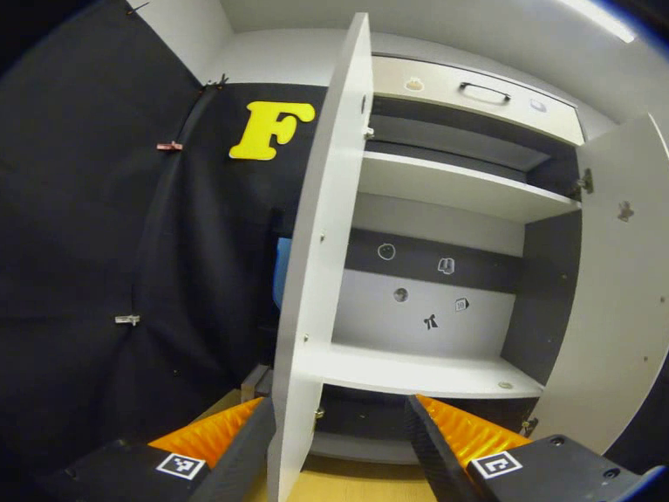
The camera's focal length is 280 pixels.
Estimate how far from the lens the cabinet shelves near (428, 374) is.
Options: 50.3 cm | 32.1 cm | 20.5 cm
50.3 cm
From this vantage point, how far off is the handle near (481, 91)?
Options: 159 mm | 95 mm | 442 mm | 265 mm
442 mm
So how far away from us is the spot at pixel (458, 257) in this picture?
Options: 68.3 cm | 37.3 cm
68.3 cm
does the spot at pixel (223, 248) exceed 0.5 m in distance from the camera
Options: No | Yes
Yes
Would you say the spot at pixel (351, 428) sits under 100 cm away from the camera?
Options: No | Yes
Yes
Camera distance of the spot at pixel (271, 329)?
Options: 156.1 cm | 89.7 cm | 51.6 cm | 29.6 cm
89.7 cm
